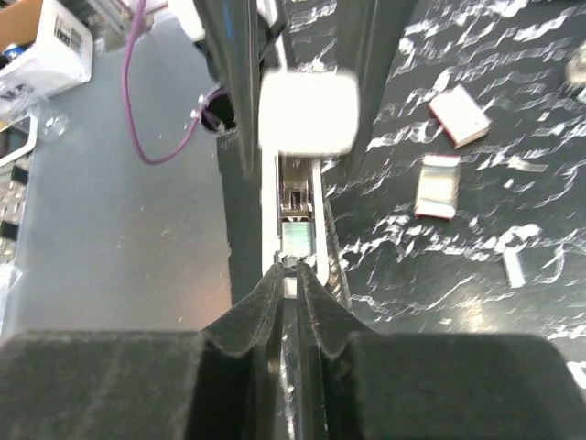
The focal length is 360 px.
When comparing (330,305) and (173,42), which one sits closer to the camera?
(330,305)

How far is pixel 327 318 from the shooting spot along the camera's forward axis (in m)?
0.087

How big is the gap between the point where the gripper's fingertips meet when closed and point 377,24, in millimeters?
94

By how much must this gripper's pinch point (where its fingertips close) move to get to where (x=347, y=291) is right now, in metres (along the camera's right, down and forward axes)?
(0.061, 0.055, 0.248)

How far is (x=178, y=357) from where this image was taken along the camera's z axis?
32 mm

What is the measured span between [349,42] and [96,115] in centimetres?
65.7

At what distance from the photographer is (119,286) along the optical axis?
1.625 feet

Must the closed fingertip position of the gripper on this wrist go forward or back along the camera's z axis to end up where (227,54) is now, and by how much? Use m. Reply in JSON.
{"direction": "back", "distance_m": 0.047}

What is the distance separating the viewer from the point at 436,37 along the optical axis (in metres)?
0.477

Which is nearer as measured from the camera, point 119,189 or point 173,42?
point 119,189

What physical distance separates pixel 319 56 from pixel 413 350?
0.558 meters

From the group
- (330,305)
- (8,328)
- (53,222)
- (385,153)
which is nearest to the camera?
(330,305)

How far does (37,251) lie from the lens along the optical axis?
1.867 ft

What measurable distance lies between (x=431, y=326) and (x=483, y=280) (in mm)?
70

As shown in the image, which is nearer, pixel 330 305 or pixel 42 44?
pixel 330 305

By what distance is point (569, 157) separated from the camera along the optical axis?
0.375 meters

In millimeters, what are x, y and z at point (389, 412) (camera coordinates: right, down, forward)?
(8, 16, 29)

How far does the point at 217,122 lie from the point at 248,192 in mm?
140

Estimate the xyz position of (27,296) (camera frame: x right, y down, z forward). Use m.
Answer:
(-0.406, 0.111, 0.542)

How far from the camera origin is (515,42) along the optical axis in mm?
439

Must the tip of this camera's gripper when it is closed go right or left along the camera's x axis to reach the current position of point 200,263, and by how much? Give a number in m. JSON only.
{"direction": "left", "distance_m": 0.119}

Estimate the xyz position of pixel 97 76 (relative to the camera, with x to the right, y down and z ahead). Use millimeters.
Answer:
(-376, -282, 681)

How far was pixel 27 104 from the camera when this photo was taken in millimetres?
679

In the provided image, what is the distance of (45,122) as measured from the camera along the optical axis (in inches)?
26.31

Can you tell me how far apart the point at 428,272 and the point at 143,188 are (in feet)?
1.378

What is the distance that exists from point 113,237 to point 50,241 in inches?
4.96

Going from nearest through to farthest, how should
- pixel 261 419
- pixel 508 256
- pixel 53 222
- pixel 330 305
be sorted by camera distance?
pixel 261 419 → pixel 330 305 → pixel 508 256 → pixel 53 222
